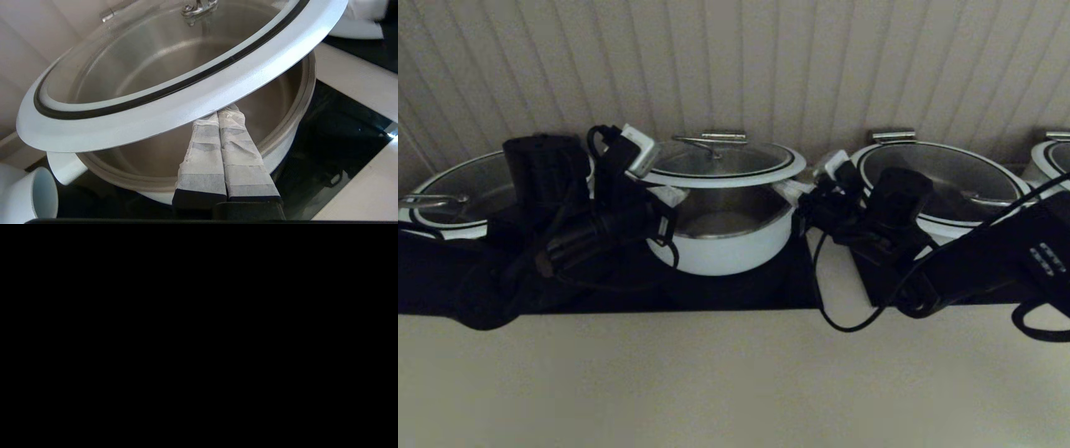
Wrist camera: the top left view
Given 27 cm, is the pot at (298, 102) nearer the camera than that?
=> Yes.
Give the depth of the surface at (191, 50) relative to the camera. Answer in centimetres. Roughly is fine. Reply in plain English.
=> The distance between the lens and the surface at (191, 50) is 38 cm.
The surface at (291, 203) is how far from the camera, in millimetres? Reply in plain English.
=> The z-distance from the camera to the surface at (291, 203) is 247 mm.
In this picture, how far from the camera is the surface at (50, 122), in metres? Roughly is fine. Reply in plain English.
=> In camera coordinates, the surface at (50, 122) has a depth of 0.16 m.
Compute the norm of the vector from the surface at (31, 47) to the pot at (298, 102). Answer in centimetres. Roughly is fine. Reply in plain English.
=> The estimated distance from the pot at (298, 102) to the surface at (31, 47) is 44 cm.
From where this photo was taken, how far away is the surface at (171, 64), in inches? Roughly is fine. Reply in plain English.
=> The surface at (171, 64) lies at roughly 15 in from the camera.
